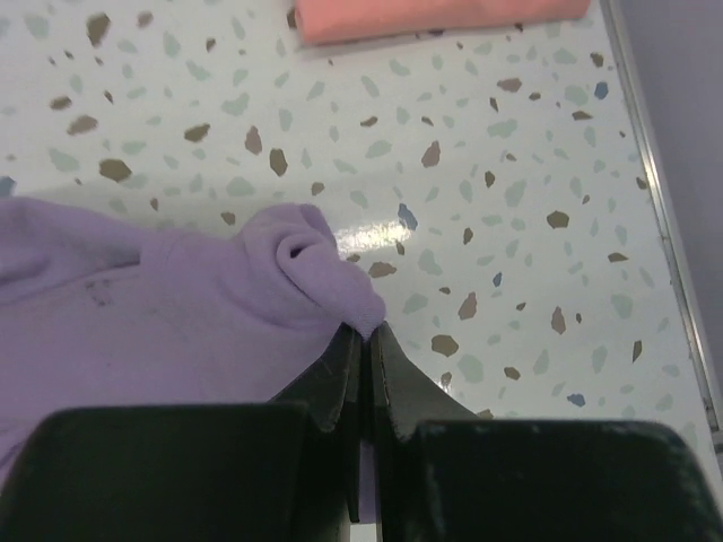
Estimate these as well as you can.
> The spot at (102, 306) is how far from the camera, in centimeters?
24.7
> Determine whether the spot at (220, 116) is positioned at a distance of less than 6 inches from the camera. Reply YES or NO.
NO
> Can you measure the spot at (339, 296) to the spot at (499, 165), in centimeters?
25.3
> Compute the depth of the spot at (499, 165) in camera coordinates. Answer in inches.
13.7
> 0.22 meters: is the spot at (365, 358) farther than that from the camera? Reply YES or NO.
NO
